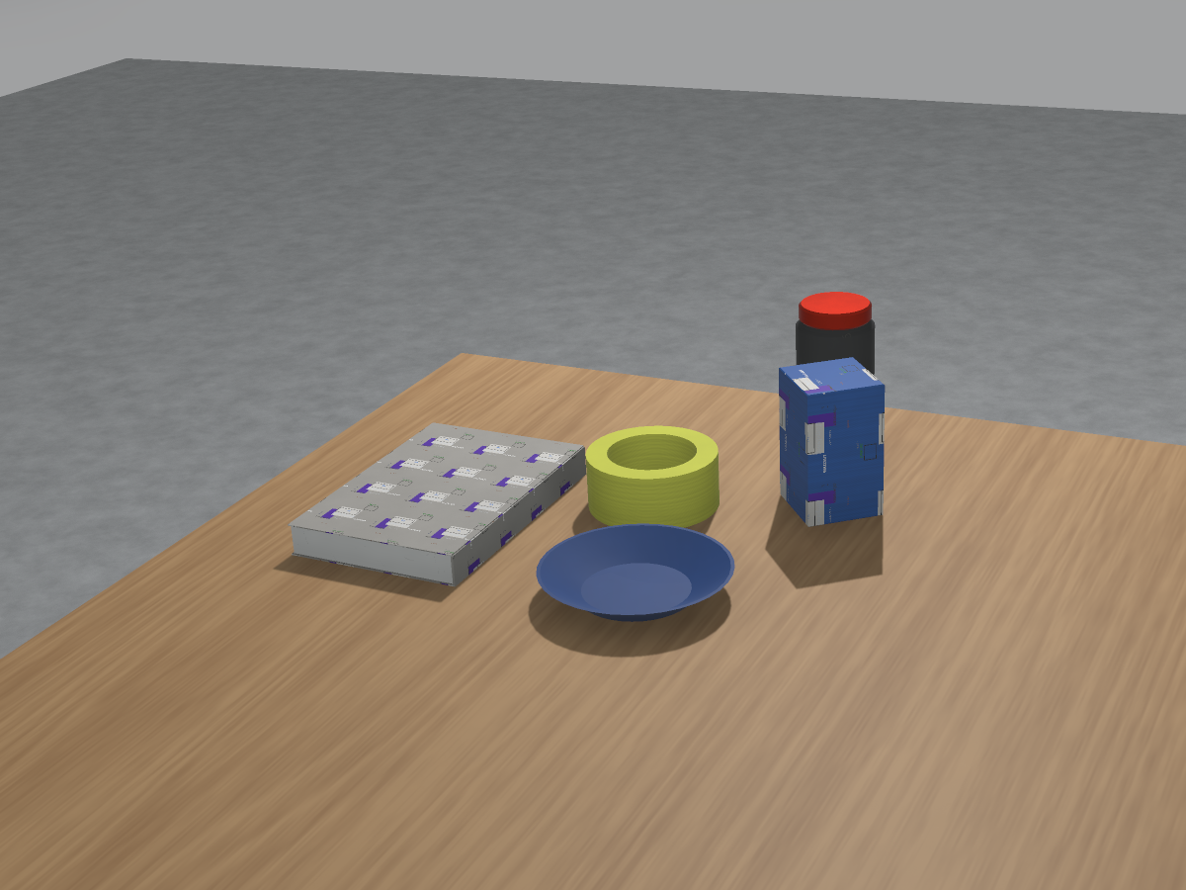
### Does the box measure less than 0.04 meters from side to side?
no

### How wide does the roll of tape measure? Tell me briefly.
I'd say 0.11 meters.

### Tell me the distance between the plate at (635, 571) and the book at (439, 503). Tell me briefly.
Close to 0.19 meters.

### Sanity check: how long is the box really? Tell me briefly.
My estimate is 0.13 meters.

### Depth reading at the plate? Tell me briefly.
I'd estimate 1.42 meters.

